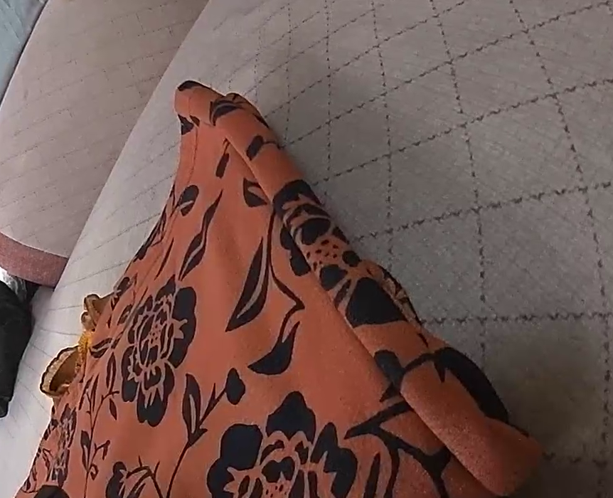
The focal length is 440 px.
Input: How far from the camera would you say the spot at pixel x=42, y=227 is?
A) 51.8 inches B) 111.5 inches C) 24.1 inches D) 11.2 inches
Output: C
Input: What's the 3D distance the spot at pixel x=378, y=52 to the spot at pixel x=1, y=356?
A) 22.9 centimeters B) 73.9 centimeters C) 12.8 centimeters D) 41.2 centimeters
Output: B
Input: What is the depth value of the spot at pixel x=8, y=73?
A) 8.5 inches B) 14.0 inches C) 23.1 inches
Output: C
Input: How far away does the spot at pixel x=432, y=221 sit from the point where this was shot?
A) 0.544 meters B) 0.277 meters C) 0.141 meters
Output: C
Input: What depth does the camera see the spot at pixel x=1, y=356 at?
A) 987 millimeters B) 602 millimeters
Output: B
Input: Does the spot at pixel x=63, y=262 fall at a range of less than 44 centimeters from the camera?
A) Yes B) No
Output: B
